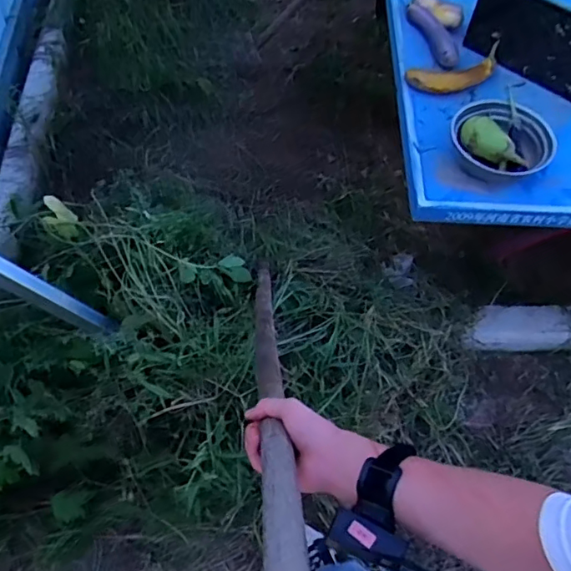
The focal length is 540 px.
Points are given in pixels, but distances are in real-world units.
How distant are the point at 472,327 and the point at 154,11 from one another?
1670 millimetres

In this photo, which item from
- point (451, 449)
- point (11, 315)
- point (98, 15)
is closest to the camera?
point (11, 315)

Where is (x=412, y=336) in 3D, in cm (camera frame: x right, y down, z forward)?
(30.9, 12.3, 130.7)

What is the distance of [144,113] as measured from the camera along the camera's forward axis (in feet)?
6.026

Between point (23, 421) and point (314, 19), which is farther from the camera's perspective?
point (314, 19)

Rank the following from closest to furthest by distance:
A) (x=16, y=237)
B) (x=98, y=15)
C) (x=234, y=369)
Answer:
(x=234, y=369), (x=16, y=237), (x=98, y=15)

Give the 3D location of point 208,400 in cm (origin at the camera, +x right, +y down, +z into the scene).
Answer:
(-15.7, 23.3, 109.1)

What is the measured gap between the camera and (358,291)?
52.16 inches

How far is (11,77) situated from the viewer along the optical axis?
1773 mm

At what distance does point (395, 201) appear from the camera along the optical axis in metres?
1.779

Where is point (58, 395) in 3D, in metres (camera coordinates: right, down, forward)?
(-0.476, 0.230, 1.130)

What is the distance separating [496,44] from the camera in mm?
1284

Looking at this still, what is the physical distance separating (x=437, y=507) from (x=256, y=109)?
5.650 ft

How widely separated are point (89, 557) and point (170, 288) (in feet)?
2.274

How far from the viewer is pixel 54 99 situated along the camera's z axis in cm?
181.1

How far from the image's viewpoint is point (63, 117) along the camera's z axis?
1.809 m

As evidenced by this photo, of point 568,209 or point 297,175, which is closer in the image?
point 568,209

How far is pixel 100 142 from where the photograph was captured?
181.9 centimetres

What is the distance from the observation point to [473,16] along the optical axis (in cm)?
129.6

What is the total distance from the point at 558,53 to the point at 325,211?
0.753 meters

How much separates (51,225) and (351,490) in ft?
3.036

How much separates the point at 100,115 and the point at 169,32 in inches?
18.33

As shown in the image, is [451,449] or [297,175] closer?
[451,449]
